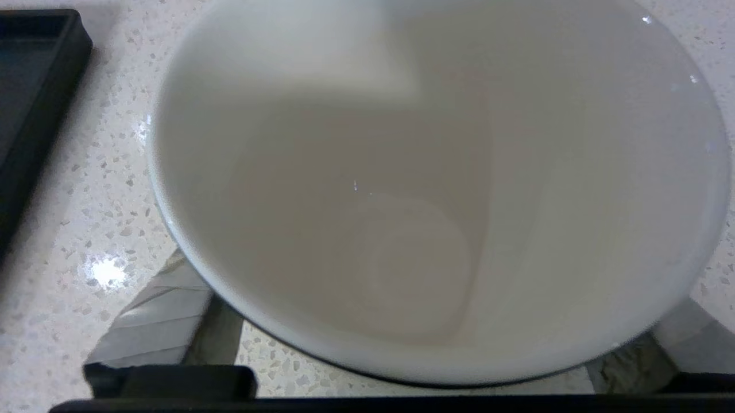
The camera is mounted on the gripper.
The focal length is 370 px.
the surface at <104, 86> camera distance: 182 millimetres
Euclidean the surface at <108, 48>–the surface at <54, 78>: 31 millimetres
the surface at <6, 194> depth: 150 millimetres
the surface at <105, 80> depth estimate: 184 millimetres
